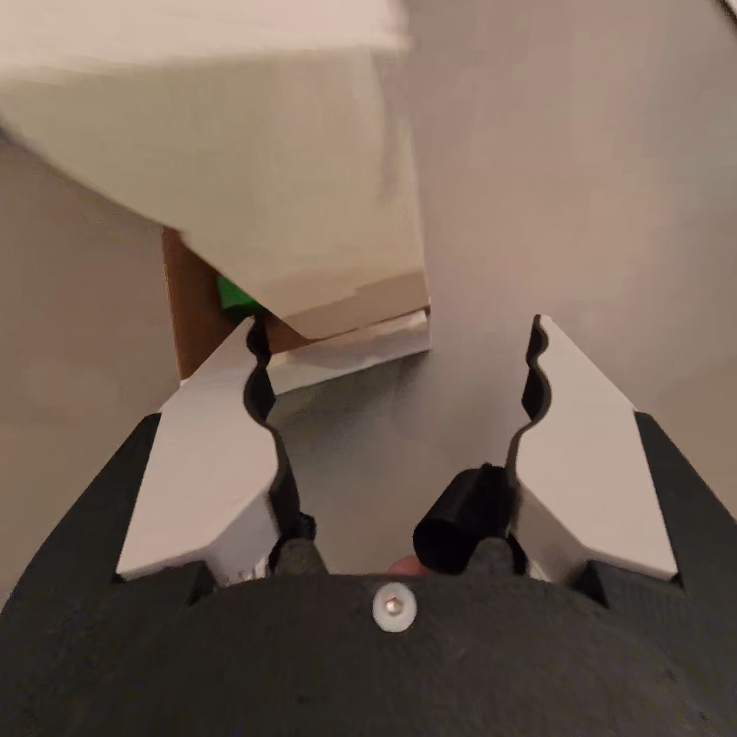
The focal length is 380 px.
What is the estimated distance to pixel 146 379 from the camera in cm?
22.9

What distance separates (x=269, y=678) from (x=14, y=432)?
273mm

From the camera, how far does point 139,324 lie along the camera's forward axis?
0.779 feet

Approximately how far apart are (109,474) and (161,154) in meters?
0.06

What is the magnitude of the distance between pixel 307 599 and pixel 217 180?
2.49 inches

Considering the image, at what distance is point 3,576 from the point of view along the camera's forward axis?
0.734 ft

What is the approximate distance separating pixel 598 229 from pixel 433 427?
0.455 ft

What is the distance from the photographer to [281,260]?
0.285ft

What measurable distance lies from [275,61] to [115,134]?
2.3 centimetres

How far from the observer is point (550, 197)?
19.7 centimetres

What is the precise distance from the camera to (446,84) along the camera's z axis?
22.5cm

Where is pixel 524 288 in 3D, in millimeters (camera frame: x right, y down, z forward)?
(84, -44, 191)

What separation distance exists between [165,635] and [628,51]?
1.077 feet

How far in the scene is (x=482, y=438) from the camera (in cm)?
18.3

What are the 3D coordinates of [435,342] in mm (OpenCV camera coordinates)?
(37, -15, 197)

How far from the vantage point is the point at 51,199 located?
0.27 meters

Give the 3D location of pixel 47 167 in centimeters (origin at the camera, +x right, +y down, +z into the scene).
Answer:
(-22.5, -14.5, 27.9)

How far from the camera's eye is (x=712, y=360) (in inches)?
6.50
